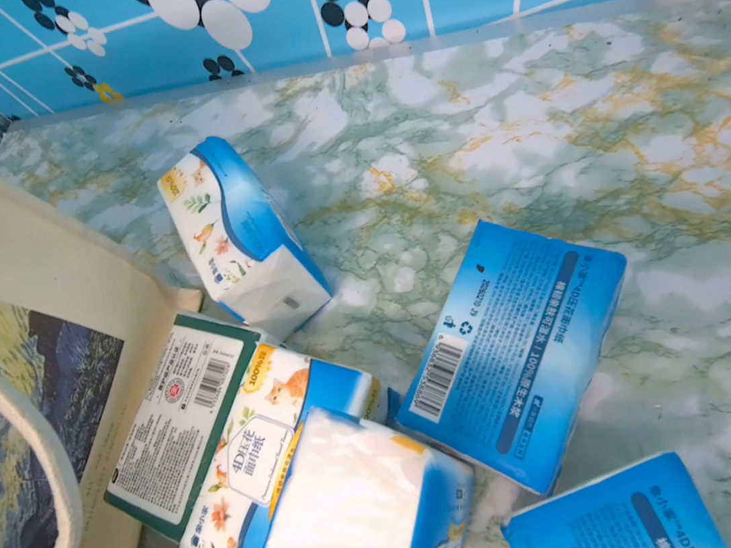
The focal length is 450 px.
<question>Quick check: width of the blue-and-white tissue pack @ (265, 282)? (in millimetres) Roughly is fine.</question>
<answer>69 mm</answer>
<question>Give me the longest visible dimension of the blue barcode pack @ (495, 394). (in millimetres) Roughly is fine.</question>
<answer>126 mm</answer>
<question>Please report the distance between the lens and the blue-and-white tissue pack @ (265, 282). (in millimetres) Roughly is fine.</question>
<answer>322 mm</answer>
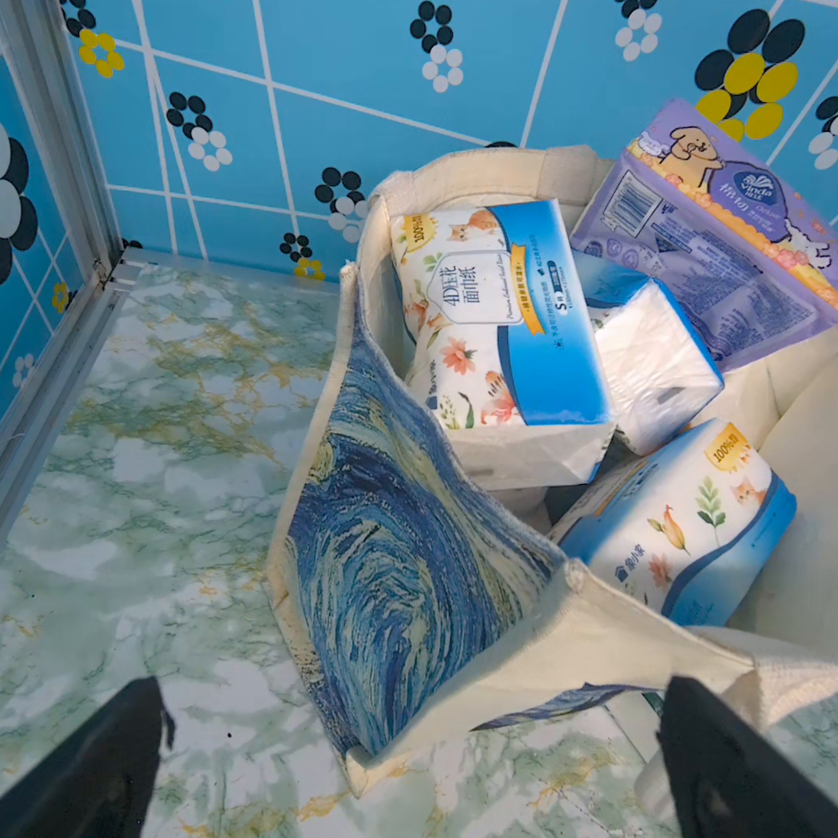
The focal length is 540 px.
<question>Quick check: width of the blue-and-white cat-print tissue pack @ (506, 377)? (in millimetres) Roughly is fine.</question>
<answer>81 mm</answer>
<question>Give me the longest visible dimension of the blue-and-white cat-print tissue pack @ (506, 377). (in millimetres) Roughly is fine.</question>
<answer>138 mm</answer>
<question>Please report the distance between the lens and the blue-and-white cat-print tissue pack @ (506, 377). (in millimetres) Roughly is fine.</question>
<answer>231 mm</answer>
